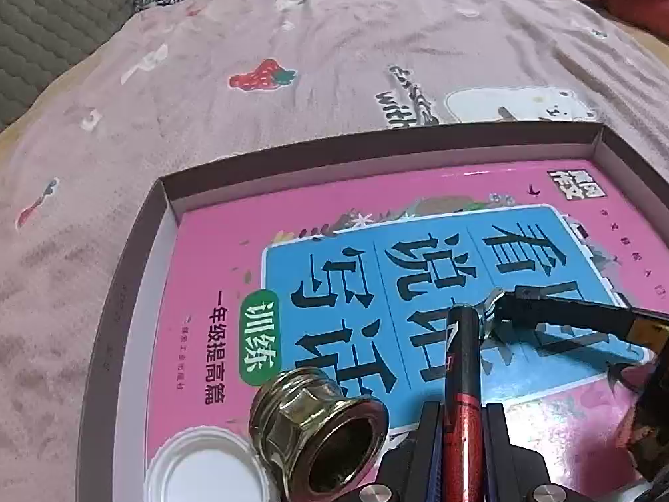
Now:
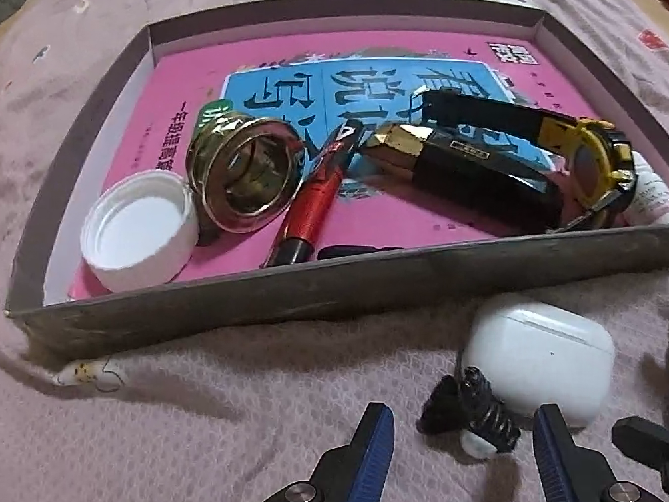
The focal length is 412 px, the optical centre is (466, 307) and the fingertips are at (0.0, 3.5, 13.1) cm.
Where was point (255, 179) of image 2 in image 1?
[338, 459]
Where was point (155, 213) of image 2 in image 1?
[223, 476]
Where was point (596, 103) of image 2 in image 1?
[668, 236]
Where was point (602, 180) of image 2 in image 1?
out of view
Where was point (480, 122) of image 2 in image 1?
[564, 321]
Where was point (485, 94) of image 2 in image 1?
[562, 259]
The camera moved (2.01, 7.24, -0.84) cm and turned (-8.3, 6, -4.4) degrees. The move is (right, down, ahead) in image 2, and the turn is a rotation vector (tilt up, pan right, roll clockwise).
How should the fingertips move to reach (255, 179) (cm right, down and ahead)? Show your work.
Same point in image 1: (338, 459)
Lens distortion: too large to triangulate
Estimated depth ~ 13.1 cm
Right of the camera ~ -7.7 cm
Down from the camera ~ -4.7 cm
Offset = (right, down, depth) - fingertips = (-7.7, -4.7, 13.1) - (0.0, 3.5, 13.1) = (-7.7, -8.2, 0.0) cm
Between the fingers? no
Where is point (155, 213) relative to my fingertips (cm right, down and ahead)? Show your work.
Same point in image 1: (223, 476)
Lens distortion: too large to triangulate
Estimated depth ~ 12.2 cm
Right of the camera ~ -12.0 cm
Down from the camera ~ -3.6 cm
Offset = (right, down, depth) - fingertips = (-12.0, -3.6, 12.2) - (0.0, 3.5, 13.1) = (-12.0, -7.1, -0.9) cm
Between the fingers? no
